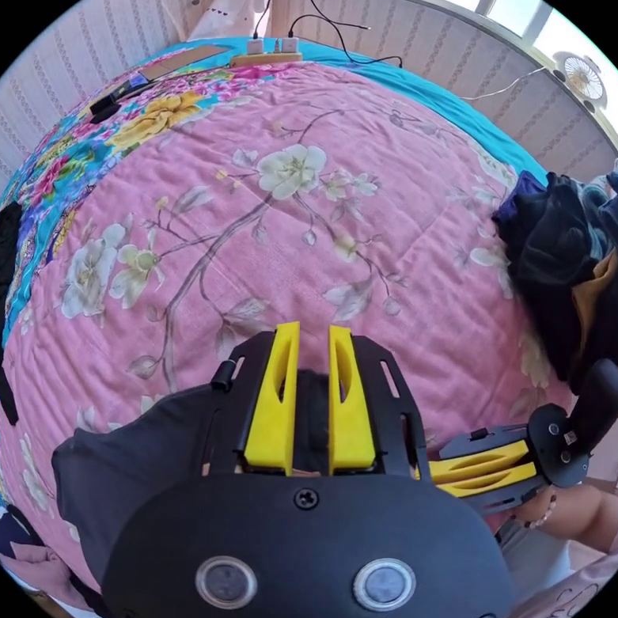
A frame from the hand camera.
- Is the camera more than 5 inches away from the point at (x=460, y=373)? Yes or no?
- yes
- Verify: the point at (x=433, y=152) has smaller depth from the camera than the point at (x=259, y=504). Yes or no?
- no
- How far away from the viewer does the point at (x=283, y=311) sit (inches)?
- Approximately 8 inches.
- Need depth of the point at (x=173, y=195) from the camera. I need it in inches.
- Maybe 9 inches.
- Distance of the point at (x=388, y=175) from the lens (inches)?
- It's 10 inches away.
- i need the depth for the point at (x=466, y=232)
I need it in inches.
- It's about 9 inches away.
